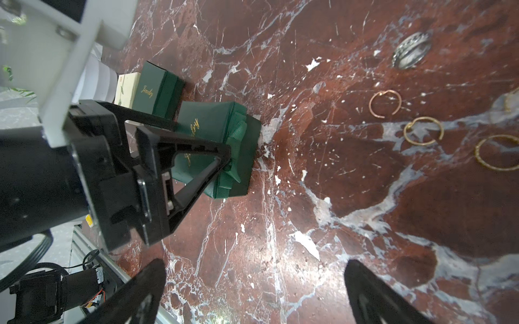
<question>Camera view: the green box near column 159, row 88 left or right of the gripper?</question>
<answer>left</answer>
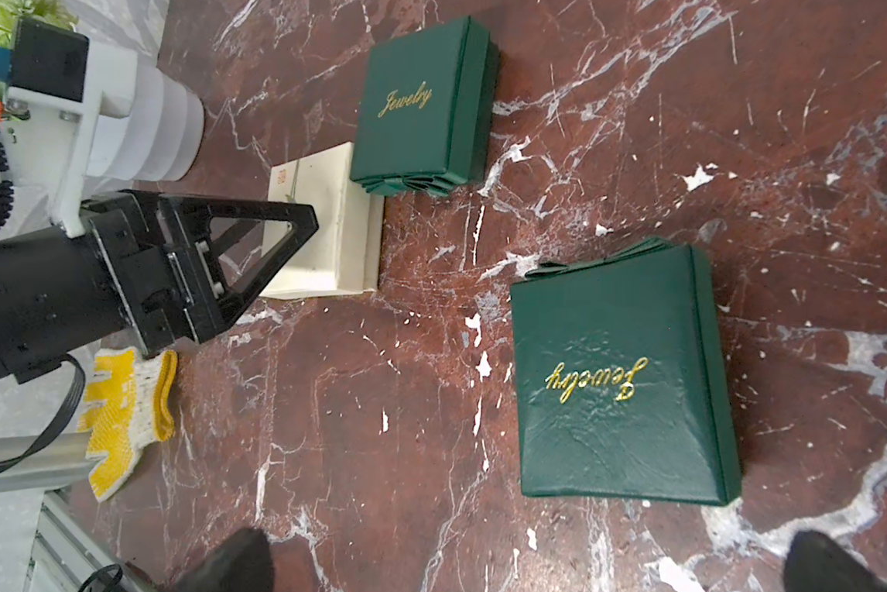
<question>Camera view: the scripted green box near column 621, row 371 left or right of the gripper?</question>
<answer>right</answer>
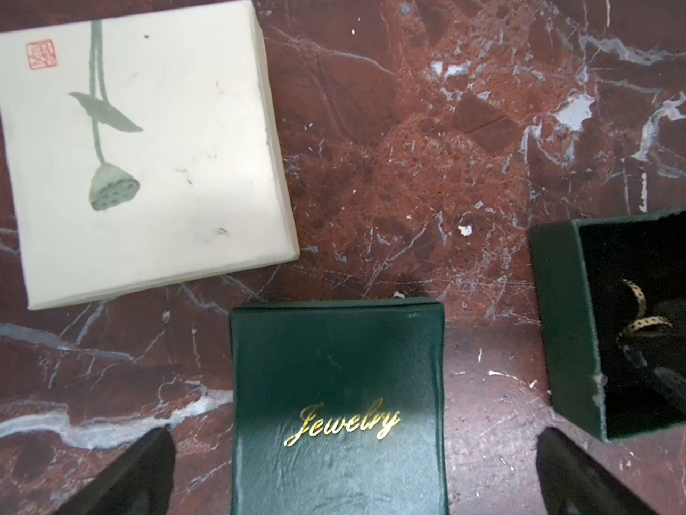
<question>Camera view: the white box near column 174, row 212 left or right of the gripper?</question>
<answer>left</answer>
